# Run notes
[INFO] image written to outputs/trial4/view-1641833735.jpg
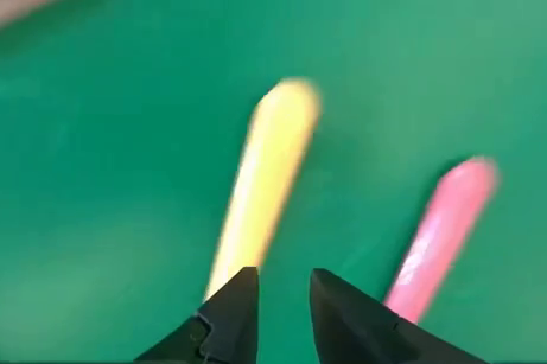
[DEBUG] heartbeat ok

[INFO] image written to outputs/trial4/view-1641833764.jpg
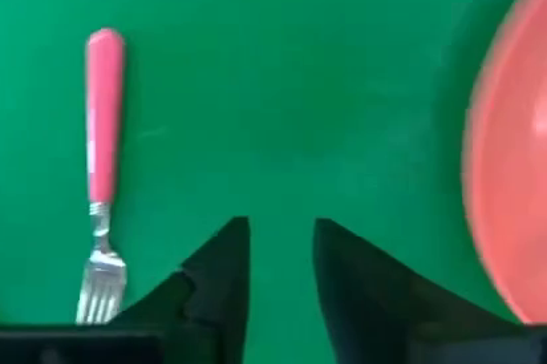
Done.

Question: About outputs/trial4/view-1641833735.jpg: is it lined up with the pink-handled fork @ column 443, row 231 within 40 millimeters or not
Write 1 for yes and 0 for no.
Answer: 0

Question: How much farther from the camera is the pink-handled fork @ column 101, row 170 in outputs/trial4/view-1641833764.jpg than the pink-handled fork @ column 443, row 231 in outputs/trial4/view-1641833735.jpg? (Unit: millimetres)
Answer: 89 millimeters

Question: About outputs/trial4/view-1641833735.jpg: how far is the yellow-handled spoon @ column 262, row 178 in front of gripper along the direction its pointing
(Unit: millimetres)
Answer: 63 millimeters

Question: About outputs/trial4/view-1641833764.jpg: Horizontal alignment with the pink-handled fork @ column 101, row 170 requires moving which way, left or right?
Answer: left

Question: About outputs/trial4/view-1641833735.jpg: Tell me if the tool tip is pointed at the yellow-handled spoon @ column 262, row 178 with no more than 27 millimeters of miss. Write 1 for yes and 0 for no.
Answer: 1

